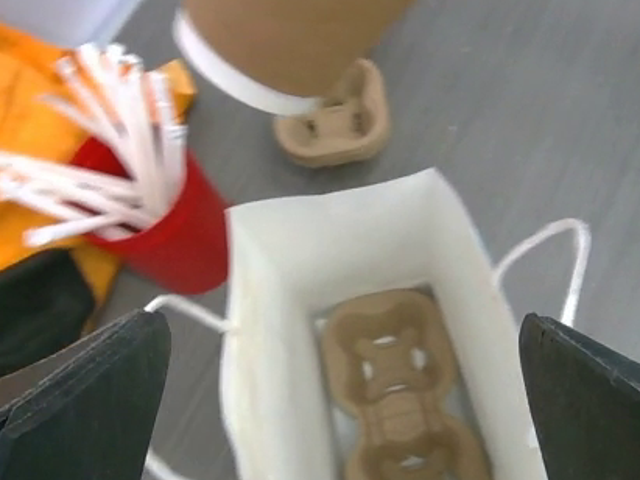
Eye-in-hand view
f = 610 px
- real distance the spot at pixel (112, 245) to the spot at pixel (253, 55): 306 millimeters.
- the spot at pixel (393, 83) to the spot at pixel (228, 388) straight line: 437 millimeters.
- proximity winner the spot at pixel (393, 83) vs the spot at pixel (228, 388): The spot at pixel (228, 388).
- depth at the spot at pixel (413, 72): 647 millimeters.
- distance from camera to the spot at pixel (112, 245): 475 millimeters.
